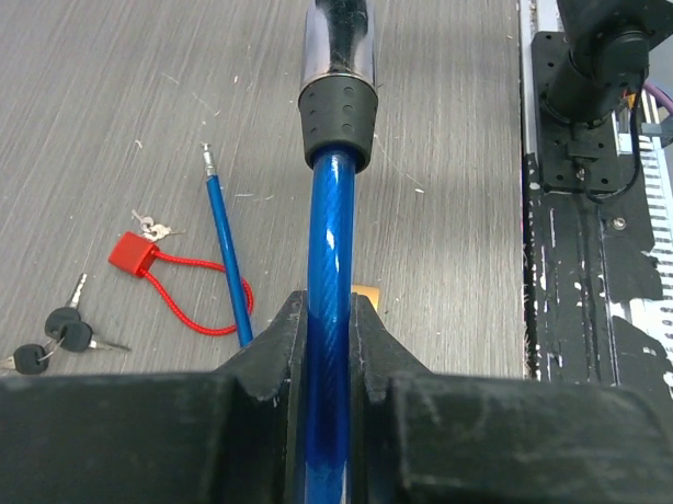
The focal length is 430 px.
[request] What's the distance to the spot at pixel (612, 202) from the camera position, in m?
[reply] Roughly 0.396 meters.
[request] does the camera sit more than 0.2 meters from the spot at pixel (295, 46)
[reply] Yep.
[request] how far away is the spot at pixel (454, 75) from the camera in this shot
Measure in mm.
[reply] It's roughly 468 millimeters from the lens.
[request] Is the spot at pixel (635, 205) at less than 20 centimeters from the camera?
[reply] Nope.
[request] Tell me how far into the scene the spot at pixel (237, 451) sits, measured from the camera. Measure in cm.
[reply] The camera is 4.5 centimeters from the spot at pixel (237, 451).
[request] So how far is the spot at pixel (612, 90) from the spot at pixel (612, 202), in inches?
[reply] Looks like 3.9 inches.
